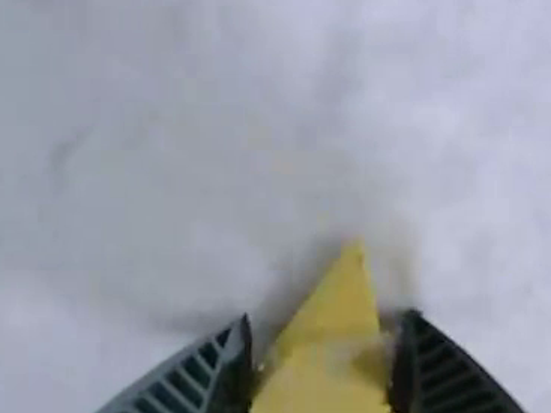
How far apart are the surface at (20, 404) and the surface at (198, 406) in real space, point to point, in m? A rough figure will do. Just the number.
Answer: 0.05
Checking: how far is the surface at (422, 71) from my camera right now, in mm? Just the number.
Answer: 102
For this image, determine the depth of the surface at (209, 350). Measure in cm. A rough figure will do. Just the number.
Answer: 11
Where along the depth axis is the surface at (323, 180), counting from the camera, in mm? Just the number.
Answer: 111
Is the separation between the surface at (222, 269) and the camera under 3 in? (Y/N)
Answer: N
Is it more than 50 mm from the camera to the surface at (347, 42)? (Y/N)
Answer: Y
